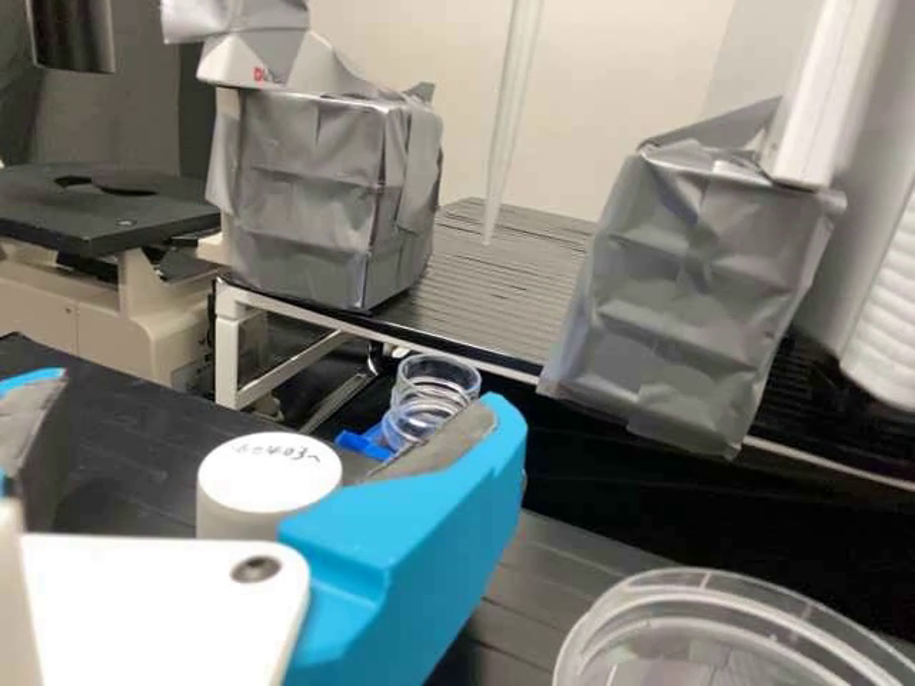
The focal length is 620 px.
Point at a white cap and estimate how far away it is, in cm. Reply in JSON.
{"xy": [259, 479], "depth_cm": 16.7}
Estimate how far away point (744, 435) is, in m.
0.280
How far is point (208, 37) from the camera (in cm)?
30.6
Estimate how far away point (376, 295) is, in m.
0.360
